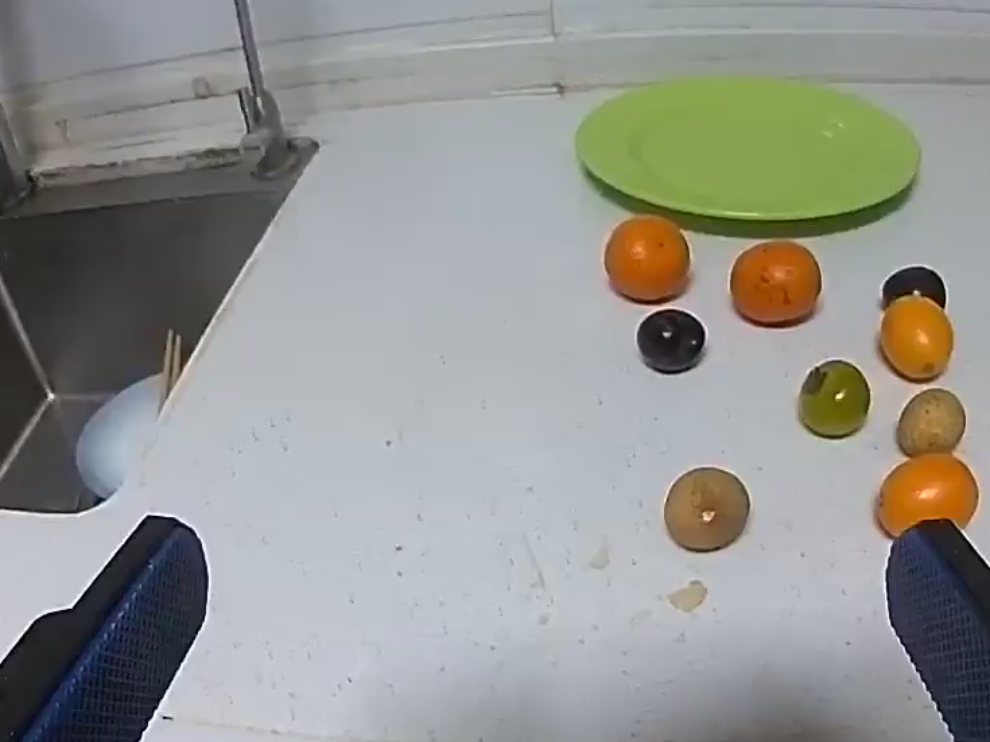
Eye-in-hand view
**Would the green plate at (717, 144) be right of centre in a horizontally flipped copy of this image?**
No.

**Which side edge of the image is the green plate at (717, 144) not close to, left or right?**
Left.

